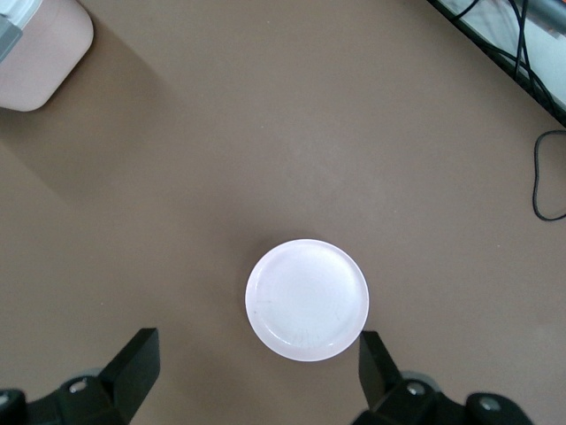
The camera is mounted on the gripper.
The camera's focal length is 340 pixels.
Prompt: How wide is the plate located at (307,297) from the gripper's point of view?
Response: That'd be about 18.4cm.

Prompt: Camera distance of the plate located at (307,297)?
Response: 52.3cm or so.

